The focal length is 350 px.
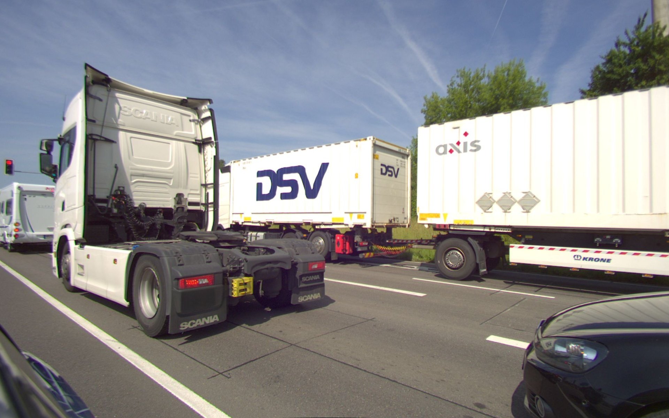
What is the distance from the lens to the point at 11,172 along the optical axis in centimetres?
2913

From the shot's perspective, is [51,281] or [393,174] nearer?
[51,281]

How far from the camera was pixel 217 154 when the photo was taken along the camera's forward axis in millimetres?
7790

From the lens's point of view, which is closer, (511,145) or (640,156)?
(640,156)

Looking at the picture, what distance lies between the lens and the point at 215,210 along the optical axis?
7.69 m

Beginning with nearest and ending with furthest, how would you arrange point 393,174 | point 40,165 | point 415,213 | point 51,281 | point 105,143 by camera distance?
point 105,143
point 40,165
point 51,281
point 393,174
point 415,213

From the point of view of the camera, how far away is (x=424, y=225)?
11.7 metres

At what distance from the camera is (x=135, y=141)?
6.86 m

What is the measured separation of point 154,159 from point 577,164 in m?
8.70

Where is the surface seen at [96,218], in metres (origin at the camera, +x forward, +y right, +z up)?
(6.41, -4.30, -0.20)

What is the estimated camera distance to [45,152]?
707 centimetres

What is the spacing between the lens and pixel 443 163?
9008 millimetres

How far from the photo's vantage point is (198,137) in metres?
7.92

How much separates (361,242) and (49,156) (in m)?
7.96

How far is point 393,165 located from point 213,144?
4.99 metres

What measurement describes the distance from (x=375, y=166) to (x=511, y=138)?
369 cm

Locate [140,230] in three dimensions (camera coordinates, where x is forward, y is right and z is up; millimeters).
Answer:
(7331, -3976, -460)

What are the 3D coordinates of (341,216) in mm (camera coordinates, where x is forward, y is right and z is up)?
(11188, 407, -281)

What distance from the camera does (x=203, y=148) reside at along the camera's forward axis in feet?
26.3

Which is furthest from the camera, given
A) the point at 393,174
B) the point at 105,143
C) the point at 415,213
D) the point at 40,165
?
the point at 415,213

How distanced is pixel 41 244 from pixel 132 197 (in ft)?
32.1

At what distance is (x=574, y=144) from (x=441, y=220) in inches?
125
